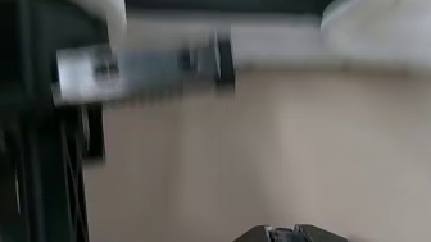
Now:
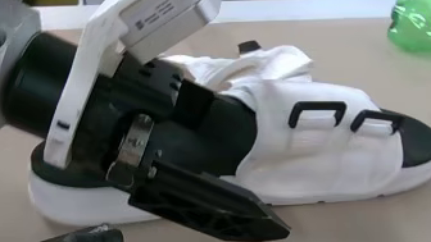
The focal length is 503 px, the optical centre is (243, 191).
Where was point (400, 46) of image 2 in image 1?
out of view
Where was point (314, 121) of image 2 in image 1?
out of view
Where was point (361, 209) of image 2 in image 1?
out of view
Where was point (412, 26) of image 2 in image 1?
out of view
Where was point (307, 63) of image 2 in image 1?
out of view
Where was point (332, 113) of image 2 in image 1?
out of view
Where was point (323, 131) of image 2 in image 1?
out of view
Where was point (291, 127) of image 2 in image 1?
out of view
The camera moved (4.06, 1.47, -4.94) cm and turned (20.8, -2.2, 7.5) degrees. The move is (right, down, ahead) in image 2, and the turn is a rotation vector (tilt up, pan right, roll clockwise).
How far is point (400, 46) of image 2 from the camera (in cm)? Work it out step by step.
Same point in image 1: out of view, so can't triangulate
Depth ≈ 55.4 cm
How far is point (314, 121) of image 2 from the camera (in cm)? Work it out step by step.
Same point in image 1: out of view, so can't triangulate
Depth ≈ 26.5 cm
